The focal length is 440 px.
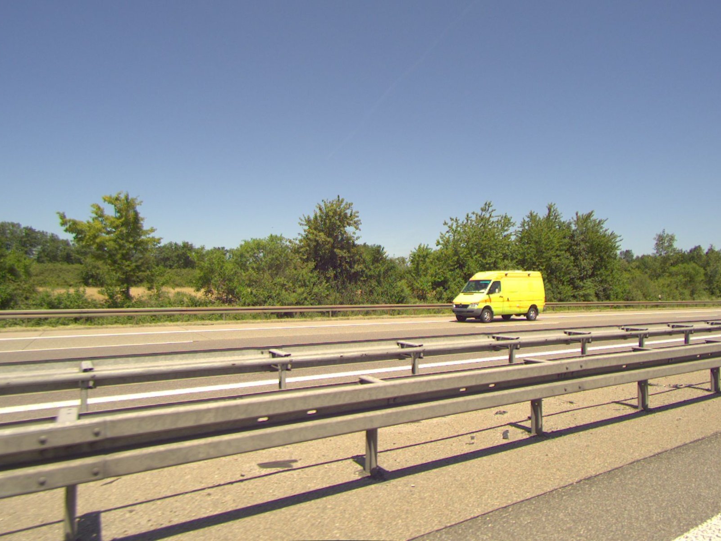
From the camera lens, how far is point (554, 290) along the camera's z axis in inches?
1005

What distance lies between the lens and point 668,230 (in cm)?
5689

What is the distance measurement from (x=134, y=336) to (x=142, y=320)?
8143 millimetres

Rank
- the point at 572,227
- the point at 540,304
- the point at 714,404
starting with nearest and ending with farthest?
the point at 714,404 → the point at 540,304 → the point at 572,227

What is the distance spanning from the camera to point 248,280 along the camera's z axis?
27.9 metres

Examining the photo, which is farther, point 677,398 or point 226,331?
point 226,331

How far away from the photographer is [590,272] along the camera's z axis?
4414cm

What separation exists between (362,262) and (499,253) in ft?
40.5

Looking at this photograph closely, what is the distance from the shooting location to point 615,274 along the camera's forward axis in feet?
147

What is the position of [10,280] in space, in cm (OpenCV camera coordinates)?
(-1645, 44, 2026)

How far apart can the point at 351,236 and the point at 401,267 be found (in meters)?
5.94

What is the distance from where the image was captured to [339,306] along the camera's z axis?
82.1 feet

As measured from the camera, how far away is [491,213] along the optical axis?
36.0m

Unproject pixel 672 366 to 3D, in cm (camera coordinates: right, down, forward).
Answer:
(359, 106, 522)

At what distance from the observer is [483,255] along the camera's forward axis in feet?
116

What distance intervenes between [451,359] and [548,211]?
3680cm

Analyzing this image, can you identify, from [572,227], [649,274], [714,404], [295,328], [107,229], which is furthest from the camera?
[649,274]

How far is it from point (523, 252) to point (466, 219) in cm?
729

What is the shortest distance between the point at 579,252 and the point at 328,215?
27441 millimetres

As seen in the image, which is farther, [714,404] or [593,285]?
[593,285]

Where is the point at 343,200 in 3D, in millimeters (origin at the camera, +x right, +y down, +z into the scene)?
(-1141, -4391, 28915)

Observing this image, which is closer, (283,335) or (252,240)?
(283,335)

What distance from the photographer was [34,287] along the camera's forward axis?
20226 mm
